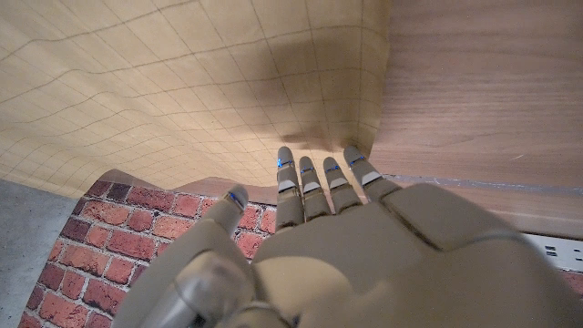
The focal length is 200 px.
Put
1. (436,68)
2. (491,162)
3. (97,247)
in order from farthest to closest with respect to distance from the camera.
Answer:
1. (97,247)
2. (491,162)
3. (436,68)

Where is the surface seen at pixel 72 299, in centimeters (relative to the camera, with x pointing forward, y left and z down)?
(60.5, 63.9, 35.6)

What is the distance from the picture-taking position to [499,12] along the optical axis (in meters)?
0.082

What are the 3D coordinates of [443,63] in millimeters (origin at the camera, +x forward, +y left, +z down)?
(105, -81, -50)

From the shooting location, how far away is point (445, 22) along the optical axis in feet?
0.290

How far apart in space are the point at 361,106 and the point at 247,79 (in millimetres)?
74

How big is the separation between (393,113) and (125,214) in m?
0.818

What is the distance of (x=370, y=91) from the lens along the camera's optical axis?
0.120 metres

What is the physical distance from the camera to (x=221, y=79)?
13.1 cm

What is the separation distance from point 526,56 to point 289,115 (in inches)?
4.85

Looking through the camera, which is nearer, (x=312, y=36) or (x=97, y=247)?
(x=312, y=36)

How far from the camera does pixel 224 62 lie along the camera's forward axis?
12.0cm

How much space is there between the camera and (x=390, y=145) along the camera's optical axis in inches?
7.09

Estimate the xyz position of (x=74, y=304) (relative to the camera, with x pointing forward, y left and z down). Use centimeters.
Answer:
(59.8, 62.5, 36.7)

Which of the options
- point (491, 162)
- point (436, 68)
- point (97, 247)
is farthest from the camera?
point (97, 247)

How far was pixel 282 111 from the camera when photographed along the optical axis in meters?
0.148

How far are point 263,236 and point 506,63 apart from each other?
0.510 m

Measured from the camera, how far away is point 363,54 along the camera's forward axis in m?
0.102

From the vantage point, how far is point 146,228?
63.2 cm

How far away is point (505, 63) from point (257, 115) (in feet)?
0.463

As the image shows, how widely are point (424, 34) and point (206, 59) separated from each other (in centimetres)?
11.4

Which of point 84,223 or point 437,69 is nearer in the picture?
point 437,69
